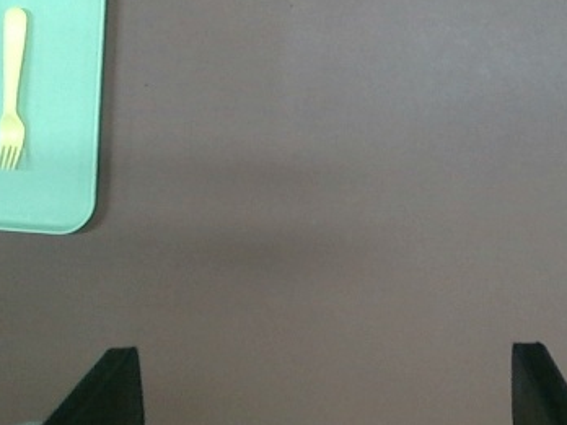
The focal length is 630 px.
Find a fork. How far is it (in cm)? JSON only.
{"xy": [12, 90], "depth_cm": 61.7}
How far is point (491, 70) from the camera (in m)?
0.62
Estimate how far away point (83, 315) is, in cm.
63.3
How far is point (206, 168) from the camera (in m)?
0.63
